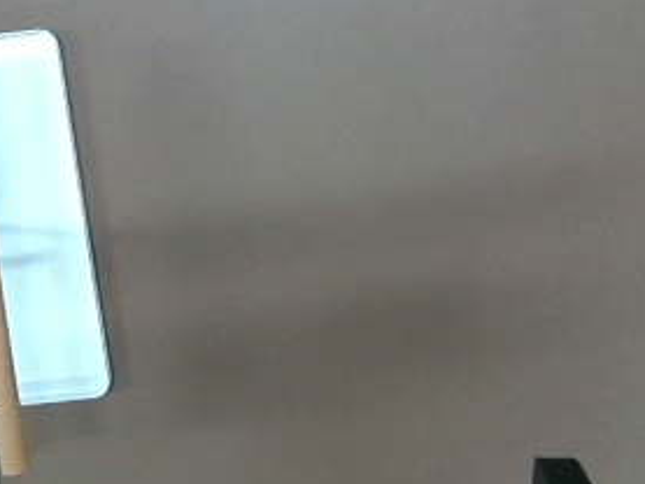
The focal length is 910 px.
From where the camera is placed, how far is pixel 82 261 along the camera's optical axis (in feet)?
1.900

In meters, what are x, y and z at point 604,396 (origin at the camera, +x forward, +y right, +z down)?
(0.604, 0.184, 0.100)

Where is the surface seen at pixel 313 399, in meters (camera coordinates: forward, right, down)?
(0.605, -0.006, 0.101)

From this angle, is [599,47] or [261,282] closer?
[599,47]

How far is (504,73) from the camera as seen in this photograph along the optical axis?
1.809 feet

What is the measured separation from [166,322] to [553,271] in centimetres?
25.0

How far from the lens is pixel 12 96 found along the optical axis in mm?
554

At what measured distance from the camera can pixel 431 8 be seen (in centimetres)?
54.2

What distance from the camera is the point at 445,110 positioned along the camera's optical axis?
0.557 m

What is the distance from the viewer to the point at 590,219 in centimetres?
57.5

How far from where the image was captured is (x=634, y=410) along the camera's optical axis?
1.989 feet

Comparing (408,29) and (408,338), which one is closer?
(408,29)

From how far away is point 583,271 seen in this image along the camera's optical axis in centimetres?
58.3

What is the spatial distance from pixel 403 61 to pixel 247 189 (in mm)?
126

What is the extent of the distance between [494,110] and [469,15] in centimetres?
6.1

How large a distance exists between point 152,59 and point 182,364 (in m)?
0.198

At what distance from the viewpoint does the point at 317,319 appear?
59.1cm

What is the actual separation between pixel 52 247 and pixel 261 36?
189 millimetres

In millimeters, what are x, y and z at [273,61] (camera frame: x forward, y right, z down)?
(550, -30, -112)

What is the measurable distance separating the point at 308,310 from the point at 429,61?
0.579 feet
